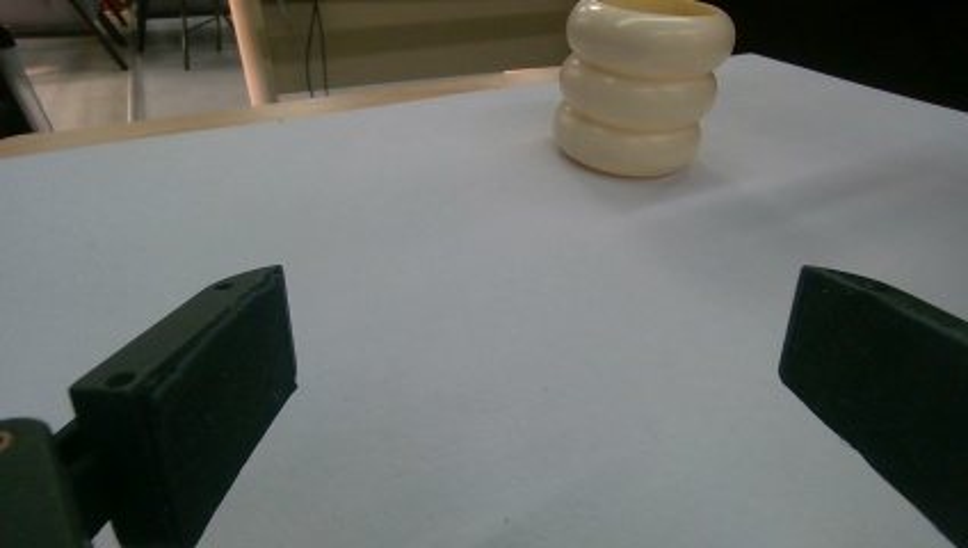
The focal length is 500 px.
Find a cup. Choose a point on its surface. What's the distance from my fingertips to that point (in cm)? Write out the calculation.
Where the fingertips would meet: at (528, 283), depth ≈ 11.2 cm
Cup: at (644, 94), depth ≈ 29.9 cm
Ahead = object depth - fingertip depth = 29.9 - 11.2 = 18.7 cm
Right of the fingertips ≈ 8.7 cm
Down from the fingertips ≈ -11.1 cm
Straight-line distance = √(ahead² + right² + down²) = √(18.7² + 8.7² + (-11.1)²) = 23.4 cm
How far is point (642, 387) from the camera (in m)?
0.194
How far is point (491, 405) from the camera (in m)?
0.183
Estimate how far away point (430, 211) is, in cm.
29.1
